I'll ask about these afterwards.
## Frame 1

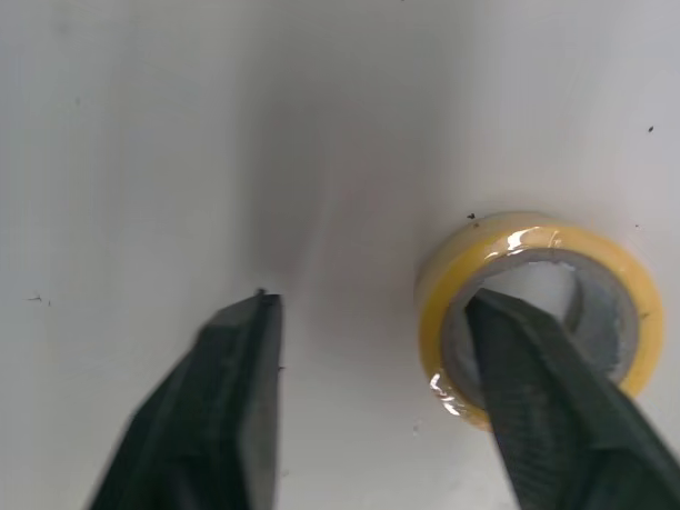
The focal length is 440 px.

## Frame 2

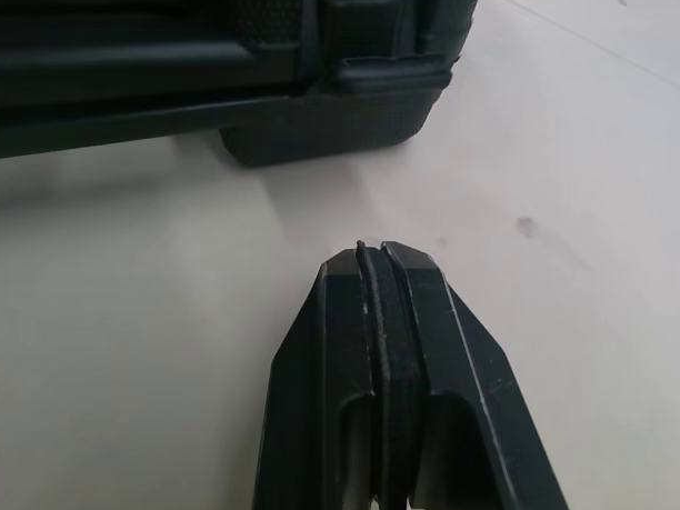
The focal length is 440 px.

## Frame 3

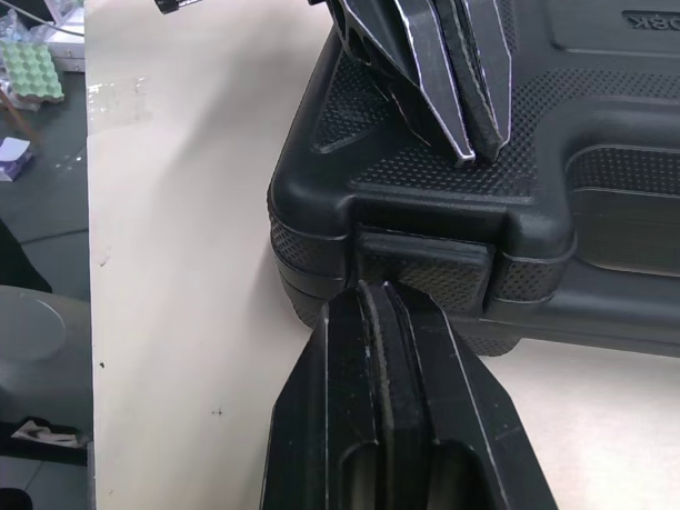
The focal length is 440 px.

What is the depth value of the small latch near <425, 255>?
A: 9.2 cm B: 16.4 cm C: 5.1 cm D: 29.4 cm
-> A
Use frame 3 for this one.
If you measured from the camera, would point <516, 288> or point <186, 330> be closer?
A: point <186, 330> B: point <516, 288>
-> B
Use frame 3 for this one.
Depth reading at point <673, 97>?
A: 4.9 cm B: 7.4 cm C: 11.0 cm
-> C
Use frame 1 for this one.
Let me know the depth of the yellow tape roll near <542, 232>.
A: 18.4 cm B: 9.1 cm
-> B
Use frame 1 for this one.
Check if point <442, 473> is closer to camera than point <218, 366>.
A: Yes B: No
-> B
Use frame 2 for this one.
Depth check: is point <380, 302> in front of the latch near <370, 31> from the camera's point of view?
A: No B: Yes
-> B
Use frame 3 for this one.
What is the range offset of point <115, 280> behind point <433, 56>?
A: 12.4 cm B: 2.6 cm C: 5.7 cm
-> C
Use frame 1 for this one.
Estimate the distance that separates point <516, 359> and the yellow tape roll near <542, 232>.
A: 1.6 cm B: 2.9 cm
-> B
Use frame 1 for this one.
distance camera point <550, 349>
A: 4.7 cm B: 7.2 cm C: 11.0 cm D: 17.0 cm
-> B
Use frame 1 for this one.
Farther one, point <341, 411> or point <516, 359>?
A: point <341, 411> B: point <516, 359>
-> A
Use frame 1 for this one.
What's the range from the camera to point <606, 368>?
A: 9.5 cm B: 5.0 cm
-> A
